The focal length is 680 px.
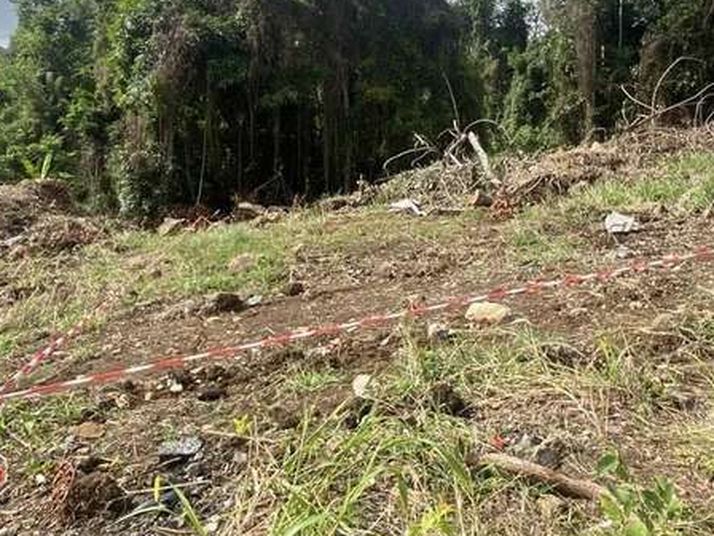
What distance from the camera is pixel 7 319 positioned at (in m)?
4.34

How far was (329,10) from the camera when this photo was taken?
1111 centimetres

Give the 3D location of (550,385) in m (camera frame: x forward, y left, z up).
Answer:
(2.21, -0.66, -0.38)

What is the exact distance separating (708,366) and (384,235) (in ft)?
11.5

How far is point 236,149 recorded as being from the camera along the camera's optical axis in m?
11.4

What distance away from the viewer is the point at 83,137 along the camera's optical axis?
12.3 meters

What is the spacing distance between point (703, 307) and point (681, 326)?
11.4 inches

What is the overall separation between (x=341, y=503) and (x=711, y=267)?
244 centimetres

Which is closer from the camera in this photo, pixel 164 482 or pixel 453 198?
pixel 164 482

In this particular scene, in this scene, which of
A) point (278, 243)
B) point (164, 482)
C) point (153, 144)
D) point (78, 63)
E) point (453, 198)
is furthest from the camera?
point (78, 63)

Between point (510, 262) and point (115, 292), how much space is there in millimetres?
2508

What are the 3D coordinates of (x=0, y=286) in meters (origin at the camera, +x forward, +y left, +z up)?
(5.36, 2.53, -0.10)

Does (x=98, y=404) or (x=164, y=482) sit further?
(x=98, y=404)

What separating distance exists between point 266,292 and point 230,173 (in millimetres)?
7587

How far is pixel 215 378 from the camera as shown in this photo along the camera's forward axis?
2.79 metres

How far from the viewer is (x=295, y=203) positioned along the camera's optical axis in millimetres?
8759

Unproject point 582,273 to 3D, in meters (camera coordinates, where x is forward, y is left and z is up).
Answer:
(3.51, -1.23, -0.02)

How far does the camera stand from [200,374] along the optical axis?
2863 millimetres

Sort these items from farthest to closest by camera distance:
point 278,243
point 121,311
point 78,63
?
1. point 78,63
2. point 278,243
3. point 121,311

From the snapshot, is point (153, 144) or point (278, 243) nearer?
point (278, 243)

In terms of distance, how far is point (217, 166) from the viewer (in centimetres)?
1126

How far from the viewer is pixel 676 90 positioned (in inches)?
536

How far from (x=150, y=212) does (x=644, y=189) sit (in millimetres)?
8011
